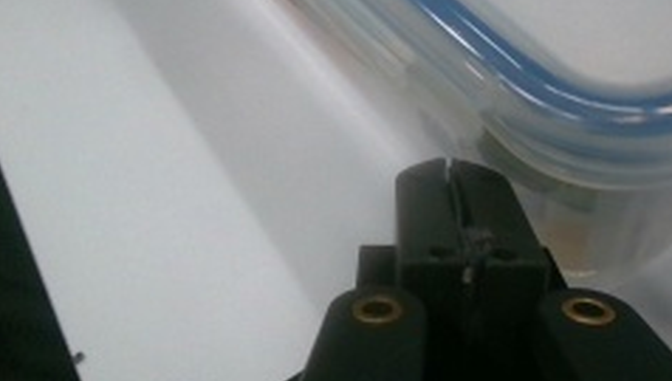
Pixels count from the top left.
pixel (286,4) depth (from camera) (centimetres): 18.1
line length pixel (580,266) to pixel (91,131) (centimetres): 13.4
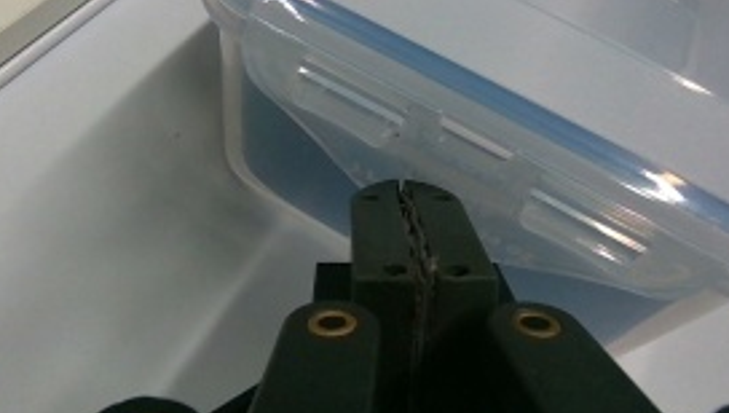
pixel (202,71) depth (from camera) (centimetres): 17.1
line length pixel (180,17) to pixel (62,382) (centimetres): 11.4
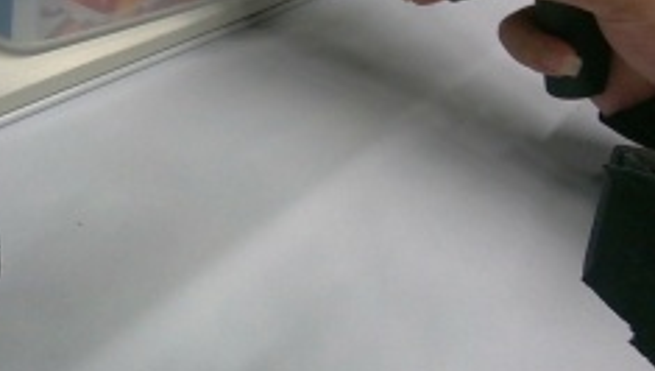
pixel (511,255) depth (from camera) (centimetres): 25.3
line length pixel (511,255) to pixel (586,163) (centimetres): 9.2
